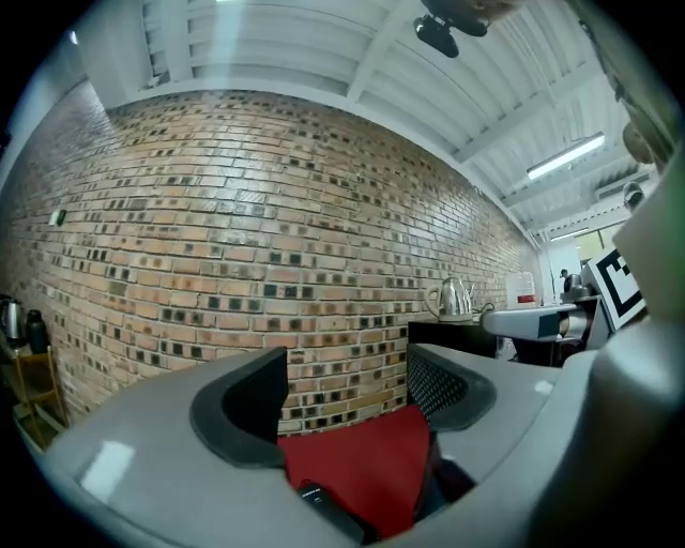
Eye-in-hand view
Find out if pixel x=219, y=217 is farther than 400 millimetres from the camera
Yes
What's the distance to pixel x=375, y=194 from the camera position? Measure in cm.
81.4 centimetres
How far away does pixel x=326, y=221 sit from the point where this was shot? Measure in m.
0.675 metres
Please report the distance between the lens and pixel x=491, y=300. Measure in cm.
118.4 centimetres
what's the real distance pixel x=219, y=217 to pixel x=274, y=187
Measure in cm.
25.4 centimetres
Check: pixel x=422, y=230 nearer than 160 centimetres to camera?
Yes
